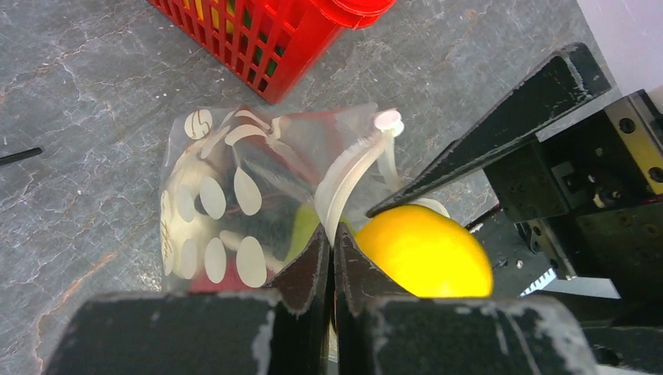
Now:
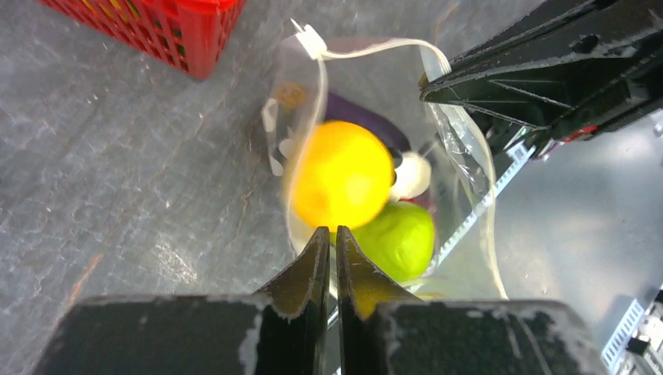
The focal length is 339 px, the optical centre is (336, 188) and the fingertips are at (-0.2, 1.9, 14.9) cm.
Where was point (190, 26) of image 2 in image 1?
[302, 42]
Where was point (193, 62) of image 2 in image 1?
[277, 83]
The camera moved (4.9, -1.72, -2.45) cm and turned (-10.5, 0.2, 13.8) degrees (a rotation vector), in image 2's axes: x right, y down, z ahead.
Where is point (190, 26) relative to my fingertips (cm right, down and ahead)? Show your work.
Same point in image 1: (302, 42)
Lens distortion: small
Without the rotation = (302, 42) rotated by (10.5, -0.2, -13.8) degrees = (252, -24)
Parallax in x = 252 - 190 = 62 px
Pixels from centre = 252 - 336 = -84 px
Depth = (focal length * move right - pixels from centre * move ahead) / parallax = (339 * 4.9 - (-84) * (-2.45)) / 62 = (1661.1 - 205.8) / 62 = 1455.3 / 62 = 23.5 cm
Right of the camera ≈ -10.2 cm
Down from the camera ≈ -11.3 cm
From the fingertips = (right, down, depth) - fingertips = (-10.2, -11.3, 23.5) - (-0.2, 1.9, 14.9) = (-10.0, -13.2, 8.6) cm
Between the fingers? no
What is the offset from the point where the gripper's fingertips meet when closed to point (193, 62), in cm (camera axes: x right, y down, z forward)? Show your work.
Same point in image 1: (277, 83)
Lens distortion: small
Without the rotation = (277, 83) rotated by (10.5, -0.2, -13.8) degrees = (238, 30)
Parallax in x = 238 - 193 = 45 px
Pixels from centre = 238 - 336 = -98 px
Depth = (focal length * move right - pixels from centre * move ahead) / parallax = (339 * 4.9 - (-98) * (-2.45)) / 45 = (1661.1 - 240.1) / 45 = 1421 / 45 = 31.6 cm
Right of the camera ≈ -13.5 cm
Down from the camera ≈ -11.8 cm
From the fingertips = (right, down, depth) - fingertips = (-13.5, -11.8, 31.6) - (-0.2, 1.9, 14.9) = (-13.3, -13.7, 16.7) cm
Between the fingers? no
